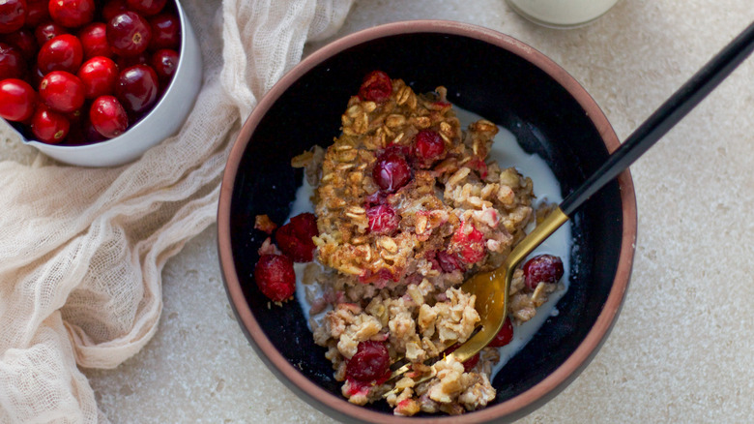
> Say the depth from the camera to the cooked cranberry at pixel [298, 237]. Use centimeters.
The cooked cranberry at pixel [298, 237] sits about 42.8 cm away.
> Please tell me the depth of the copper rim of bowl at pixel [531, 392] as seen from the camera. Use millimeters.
Its depth is about 382 mm.
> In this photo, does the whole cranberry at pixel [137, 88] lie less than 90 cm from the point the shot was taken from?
Yes.
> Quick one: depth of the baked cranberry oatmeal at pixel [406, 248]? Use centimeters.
The depth is 40.9 cm.
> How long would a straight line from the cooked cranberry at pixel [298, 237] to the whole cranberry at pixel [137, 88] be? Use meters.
Somewhere around 0.082 m.
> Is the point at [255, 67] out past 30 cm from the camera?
Yes.
